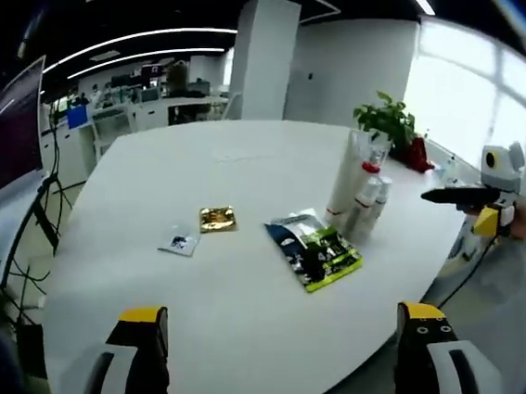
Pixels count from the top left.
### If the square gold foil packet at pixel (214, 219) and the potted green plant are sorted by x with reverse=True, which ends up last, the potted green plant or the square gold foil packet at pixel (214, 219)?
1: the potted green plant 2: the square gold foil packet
2

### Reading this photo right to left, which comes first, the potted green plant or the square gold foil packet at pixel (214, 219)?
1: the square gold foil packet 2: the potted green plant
2

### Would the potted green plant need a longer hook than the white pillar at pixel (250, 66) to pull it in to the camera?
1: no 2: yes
1

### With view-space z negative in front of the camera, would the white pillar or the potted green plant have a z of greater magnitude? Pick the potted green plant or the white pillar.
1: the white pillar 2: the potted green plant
1

